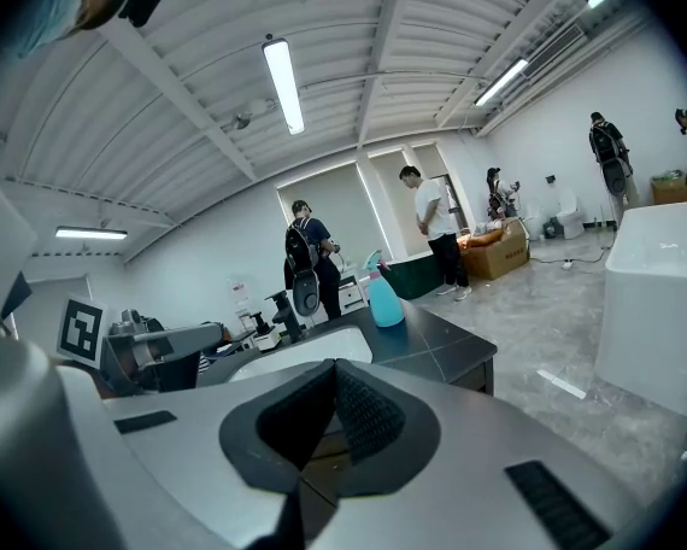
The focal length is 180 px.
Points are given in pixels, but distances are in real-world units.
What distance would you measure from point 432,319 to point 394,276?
2349 mm

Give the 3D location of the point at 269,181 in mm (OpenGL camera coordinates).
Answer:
(-1350, 1718, -2945)

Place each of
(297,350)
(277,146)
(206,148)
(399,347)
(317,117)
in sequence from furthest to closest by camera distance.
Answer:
(277,146) → (317,117) → (206,148) → (297,350) → (399,347)

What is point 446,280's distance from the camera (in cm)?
246.4

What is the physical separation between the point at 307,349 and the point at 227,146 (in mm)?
2570

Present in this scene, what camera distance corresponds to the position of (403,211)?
3.318 m

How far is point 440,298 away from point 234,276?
11.070 ft

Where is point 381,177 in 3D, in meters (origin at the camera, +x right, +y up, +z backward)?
(0.754, 1.876, -3.241)

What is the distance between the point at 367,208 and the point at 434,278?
1.736 m

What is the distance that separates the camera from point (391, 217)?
3.246m

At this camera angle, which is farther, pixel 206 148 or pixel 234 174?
pixel 234 174

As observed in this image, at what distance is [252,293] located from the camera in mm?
3045

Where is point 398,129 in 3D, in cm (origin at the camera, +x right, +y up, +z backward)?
(107.3, 272.7, -281.3)

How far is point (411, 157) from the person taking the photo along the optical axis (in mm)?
3134

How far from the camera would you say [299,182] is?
310.3 cm

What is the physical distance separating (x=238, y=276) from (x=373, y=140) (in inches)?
138.46

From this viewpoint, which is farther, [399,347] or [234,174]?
[234,174]

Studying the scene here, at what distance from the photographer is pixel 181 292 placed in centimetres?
289.1

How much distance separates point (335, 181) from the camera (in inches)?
124.98

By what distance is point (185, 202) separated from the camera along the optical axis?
2.478 m

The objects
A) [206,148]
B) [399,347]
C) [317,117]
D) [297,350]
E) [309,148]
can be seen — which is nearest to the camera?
[399,347]

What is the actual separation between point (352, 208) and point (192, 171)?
2.734 meters
